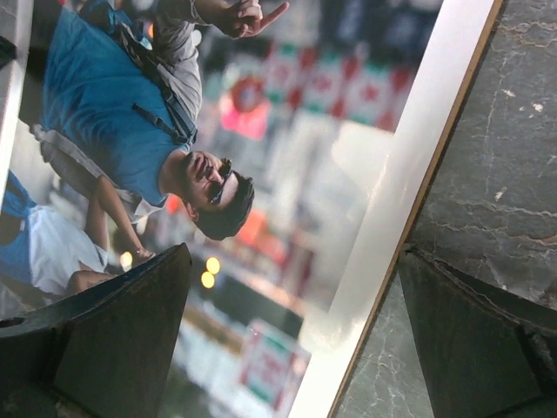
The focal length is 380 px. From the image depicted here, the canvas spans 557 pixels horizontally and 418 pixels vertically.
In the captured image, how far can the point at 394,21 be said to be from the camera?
0.479ft

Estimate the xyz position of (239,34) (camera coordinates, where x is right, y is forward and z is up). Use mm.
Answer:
(-18, 180, 83)

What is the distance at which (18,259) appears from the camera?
285 mm

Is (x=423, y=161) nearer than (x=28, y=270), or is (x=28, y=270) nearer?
(x=423, y=161)

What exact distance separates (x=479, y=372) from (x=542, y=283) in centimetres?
6.7

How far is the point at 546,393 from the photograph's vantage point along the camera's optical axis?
6.0 cm

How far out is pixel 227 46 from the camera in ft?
0.602

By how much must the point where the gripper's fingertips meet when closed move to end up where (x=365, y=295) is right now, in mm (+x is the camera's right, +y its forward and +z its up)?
(31, 8, -19)

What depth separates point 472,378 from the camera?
0.085 metres

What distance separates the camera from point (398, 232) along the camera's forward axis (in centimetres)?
14.9

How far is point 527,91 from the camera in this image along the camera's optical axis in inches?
4.98

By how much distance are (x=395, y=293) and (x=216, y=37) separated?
0.482 feet

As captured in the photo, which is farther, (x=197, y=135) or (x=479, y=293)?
(x=197, y=135)

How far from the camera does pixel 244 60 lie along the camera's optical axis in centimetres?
17.9

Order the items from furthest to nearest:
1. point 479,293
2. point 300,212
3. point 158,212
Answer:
point 158,212
point 300,212
point 479,293

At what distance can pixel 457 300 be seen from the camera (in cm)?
9.3

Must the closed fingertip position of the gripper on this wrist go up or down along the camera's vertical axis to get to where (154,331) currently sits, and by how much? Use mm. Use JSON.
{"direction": "down", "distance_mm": 19}

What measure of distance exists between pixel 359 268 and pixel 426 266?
0.044 m

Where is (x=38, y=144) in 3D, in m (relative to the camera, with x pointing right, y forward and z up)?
(-0.163, 0.263, 0.044)

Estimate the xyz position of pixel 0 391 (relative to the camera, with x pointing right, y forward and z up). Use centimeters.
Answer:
(-4.2, 5.9, -2.8)

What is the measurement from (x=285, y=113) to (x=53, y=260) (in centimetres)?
19.8

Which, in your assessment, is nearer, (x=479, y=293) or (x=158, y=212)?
(x=479, y=293)

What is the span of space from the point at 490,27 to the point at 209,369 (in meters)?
0.201

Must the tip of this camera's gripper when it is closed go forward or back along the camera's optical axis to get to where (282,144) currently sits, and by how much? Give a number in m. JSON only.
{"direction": "forward", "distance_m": 0.022}

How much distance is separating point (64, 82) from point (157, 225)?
12.0 cm

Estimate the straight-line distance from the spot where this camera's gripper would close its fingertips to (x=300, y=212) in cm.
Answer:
2.5

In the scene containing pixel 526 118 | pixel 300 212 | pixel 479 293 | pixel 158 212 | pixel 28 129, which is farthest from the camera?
pixel 28 129
